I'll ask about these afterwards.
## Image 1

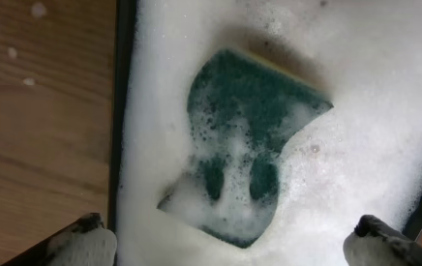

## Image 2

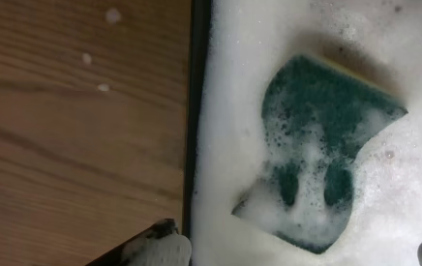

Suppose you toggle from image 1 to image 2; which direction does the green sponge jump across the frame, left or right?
Right
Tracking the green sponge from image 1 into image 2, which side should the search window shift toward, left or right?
Right
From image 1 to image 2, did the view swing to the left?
Yes
